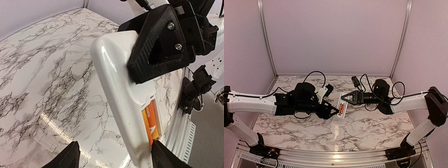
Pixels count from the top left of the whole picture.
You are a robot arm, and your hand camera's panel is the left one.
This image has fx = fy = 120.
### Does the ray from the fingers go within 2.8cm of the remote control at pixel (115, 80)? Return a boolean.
False

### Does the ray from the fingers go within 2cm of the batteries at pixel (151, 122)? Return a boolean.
False

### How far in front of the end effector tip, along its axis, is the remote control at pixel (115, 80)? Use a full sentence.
To be level with the remote control at pixel (115, 80), the gripper must still advance 0.006m.

